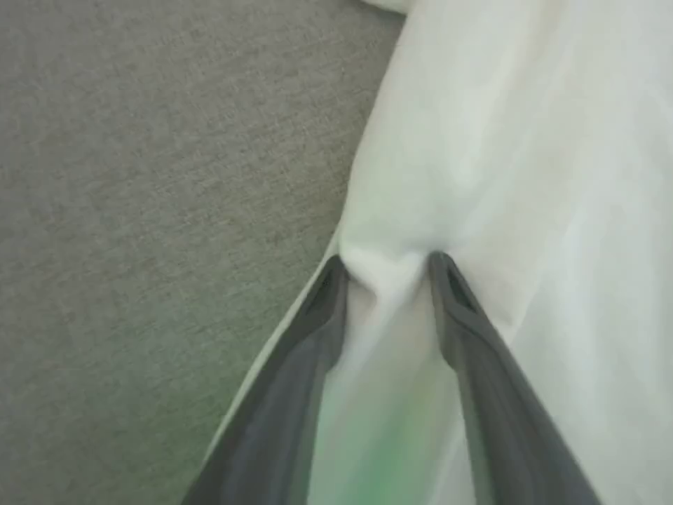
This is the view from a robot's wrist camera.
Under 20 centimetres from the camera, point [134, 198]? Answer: Yep.
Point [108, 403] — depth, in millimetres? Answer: 95 millimetres, roughly.
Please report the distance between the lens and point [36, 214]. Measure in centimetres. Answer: It's 10.0 centimetres away.
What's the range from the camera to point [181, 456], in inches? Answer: 3.6 inches, roughly.
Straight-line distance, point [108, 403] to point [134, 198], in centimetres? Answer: 5.4 centimetres
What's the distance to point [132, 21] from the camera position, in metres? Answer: Somewhere near 0.103 metres.
